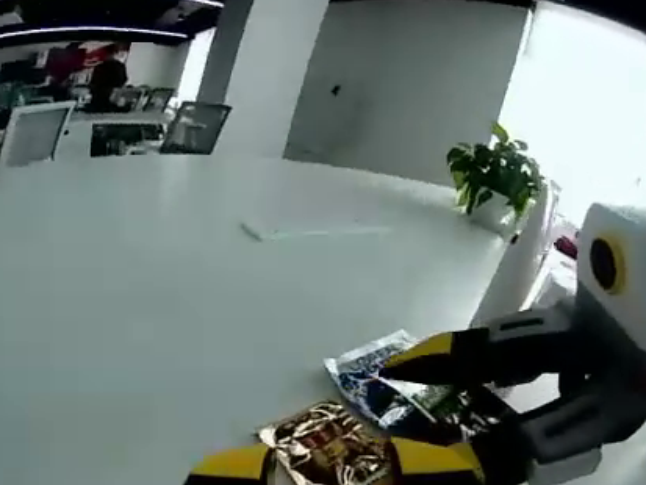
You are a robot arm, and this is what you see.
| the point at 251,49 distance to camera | 2423 millimeters. |
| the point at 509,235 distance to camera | 982 millimeters. |
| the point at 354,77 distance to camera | 3179 millimeters. |
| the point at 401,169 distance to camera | 2920 millimeters. |
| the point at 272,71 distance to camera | 2651 millimeters. |
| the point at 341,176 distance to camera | 1086 millimeters. |
